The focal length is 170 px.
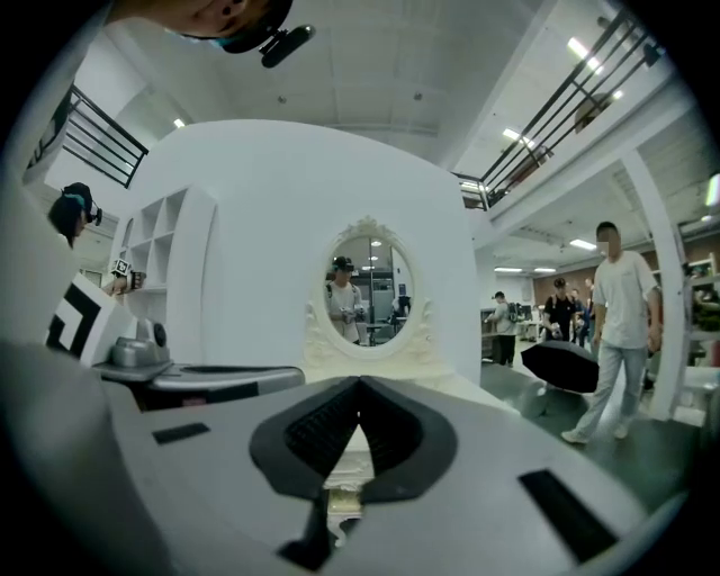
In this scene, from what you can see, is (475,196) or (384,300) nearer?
(384,300)

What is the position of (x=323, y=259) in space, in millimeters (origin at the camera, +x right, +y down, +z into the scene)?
(-196, -147, 820)

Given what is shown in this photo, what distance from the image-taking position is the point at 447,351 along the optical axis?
0.767 metres

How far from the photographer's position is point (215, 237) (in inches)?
31.29

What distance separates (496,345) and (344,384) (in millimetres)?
4254

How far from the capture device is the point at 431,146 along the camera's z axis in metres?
3.382

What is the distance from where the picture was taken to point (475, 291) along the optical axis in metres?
0.824

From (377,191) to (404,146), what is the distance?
13.587 ft

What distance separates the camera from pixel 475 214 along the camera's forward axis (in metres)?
2.462

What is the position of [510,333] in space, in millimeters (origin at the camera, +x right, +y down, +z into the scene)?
(3033, 918, 2811)

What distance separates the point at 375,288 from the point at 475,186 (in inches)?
132.87

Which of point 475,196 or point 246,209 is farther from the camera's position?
point 475,196

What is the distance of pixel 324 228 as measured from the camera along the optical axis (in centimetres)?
83.7

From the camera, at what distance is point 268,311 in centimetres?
77.4

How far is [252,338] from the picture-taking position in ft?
2.477

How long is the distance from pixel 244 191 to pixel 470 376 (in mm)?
1681

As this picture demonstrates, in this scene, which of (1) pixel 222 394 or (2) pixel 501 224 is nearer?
(1) pixel 222 394
